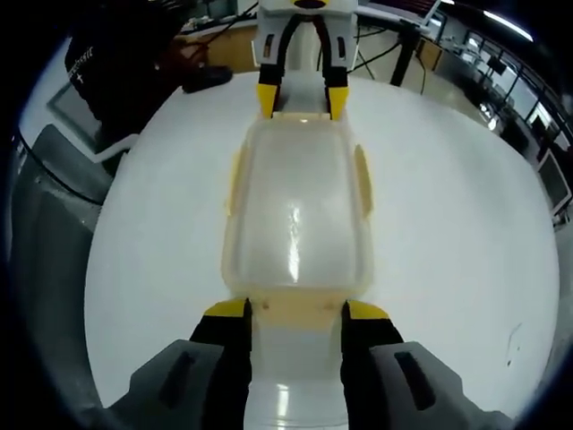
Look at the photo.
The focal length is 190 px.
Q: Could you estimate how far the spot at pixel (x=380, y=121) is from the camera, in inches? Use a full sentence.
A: From the viewpoint of this photo, the spot at pixel (x=380, y=121) is 8 inches away.
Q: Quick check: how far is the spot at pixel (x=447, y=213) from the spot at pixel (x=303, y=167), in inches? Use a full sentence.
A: The actual distance between the spot at pixel (x=447, y=213) and the spot at pixel (x=303, y=167) is close to 6 inches.
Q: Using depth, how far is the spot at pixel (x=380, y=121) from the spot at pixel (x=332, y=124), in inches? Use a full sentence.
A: The 3D distance between the spot at pixel (x=380, y=121) and the spot at pixel (x=332, y=124) comes to 3 inches.
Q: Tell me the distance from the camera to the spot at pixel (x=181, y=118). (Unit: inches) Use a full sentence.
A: The spot at pixel (x=181, y=118) sits 8 inches from the camera.
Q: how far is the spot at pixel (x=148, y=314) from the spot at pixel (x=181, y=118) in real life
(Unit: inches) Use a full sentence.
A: The actual distance between the spot at pixel (x=181, y=118) and the spot at pixel (x=148, y=314) is close to 10 inches.
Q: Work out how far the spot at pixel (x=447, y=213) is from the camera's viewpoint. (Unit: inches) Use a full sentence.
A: Measured from the camera, the spot at pixel (x=447, y=213) is 6 inches away.
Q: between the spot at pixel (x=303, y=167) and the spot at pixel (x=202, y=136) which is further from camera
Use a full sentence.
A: Checking the spot at pixel (x=303, y=167) against the spot at pixel (x=202, y=136), the farther from the camera turns out to be the spot at pixel (x=202, y=136).
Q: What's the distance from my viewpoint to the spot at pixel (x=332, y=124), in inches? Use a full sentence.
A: Relative to the camera, the spot at pixel (x=332, y=124) sits at a depth of 7 inches.
